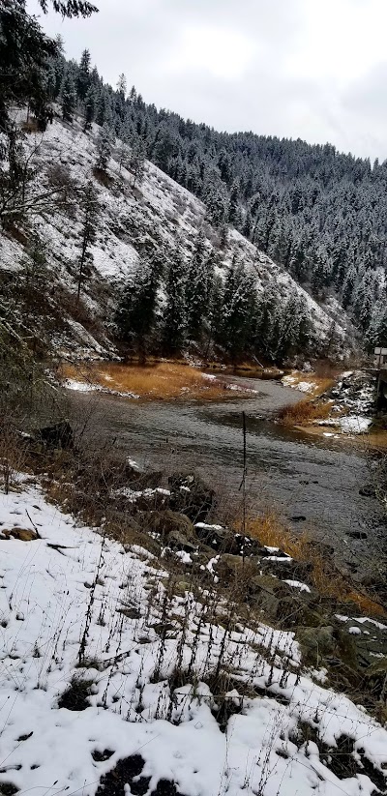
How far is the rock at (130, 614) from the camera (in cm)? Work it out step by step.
Edge pixels: (116, 611), (139, 611)
Actual span ≈ 26.5 cm
Apparent span = 139 - 116 = 23 px
Focal length ≈ 440 px
Depth = focal length × actual span / apparent span = 440 × 26.5 / 23 = 507.0 cm
